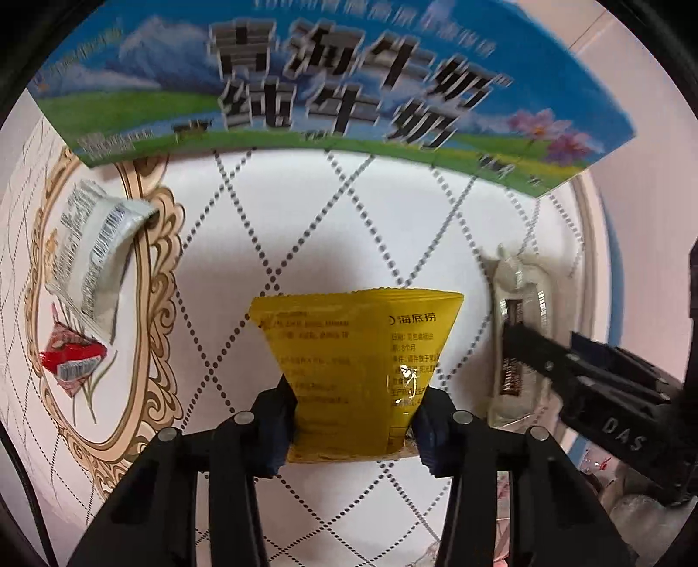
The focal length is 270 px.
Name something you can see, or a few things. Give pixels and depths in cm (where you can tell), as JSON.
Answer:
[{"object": "small red packet", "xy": [72, 358]}, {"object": "yellow snack packet", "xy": [358, 349], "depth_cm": 8.1}, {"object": "pale packet", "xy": [519, 301], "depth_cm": 14.1}, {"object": "patterned tabletop", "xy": [306, 218], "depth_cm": 13.0}, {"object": "white packet", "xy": [92, 253]}]

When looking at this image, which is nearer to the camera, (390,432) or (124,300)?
(390,432)

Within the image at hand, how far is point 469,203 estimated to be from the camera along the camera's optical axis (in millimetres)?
147

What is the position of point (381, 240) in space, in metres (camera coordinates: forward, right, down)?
(0.135, 0.016, -0.028)

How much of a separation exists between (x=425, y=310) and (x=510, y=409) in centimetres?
11.2

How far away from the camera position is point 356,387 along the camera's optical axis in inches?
3.29

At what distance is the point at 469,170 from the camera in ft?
0.480

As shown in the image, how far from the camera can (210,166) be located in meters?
0.123

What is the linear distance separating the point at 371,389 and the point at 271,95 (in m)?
0.124

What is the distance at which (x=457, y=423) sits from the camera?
0.243ft

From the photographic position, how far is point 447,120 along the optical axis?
105 millimetres

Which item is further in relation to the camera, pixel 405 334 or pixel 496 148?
pixel 496 148

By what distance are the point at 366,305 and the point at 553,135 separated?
144 millimetres

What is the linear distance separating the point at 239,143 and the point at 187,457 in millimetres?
144

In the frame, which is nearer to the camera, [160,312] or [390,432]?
[390,432]

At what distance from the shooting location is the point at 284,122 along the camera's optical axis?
0.108 m

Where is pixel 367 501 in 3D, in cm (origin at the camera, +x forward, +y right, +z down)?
(12.6, 1.1, 12.2)

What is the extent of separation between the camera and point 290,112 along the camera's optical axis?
101 mm
